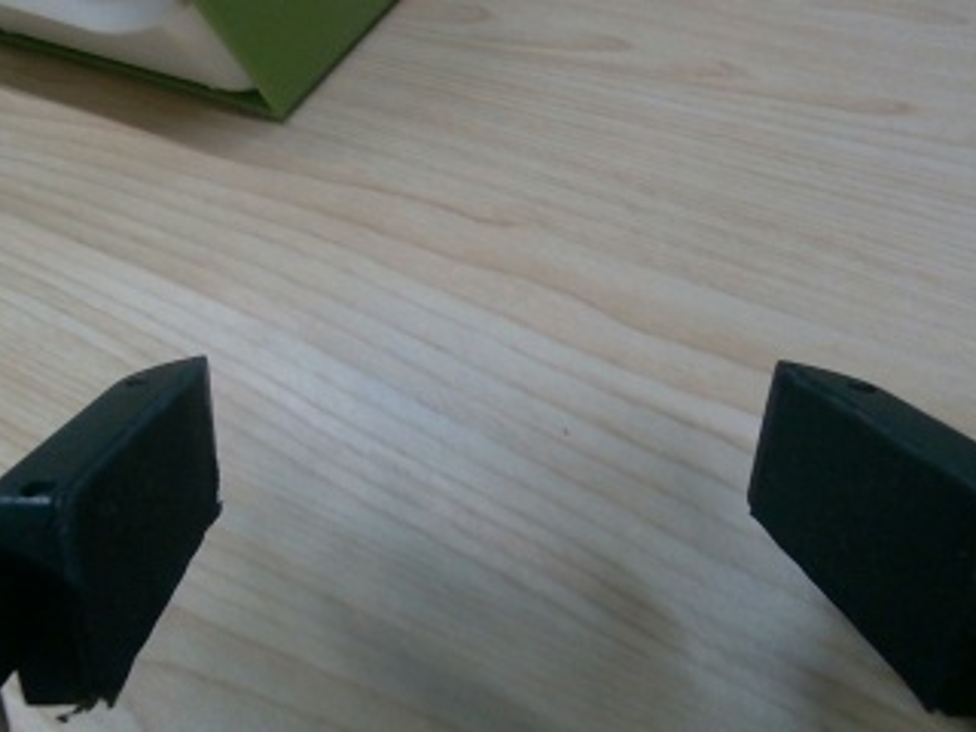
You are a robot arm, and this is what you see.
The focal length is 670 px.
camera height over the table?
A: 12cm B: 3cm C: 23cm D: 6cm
A

